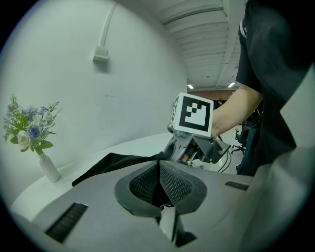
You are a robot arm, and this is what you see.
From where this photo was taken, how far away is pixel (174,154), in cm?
Approximately 13.5 centimeters.
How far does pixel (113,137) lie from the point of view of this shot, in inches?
Depth: 18.0 inches.
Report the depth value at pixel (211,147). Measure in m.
About 0.111 meters.
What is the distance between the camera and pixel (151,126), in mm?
Its depth is about 781 millimeters.
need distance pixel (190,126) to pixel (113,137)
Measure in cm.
Close to 49.8 centimeters.
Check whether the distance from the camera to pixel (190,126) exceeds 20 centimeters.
no
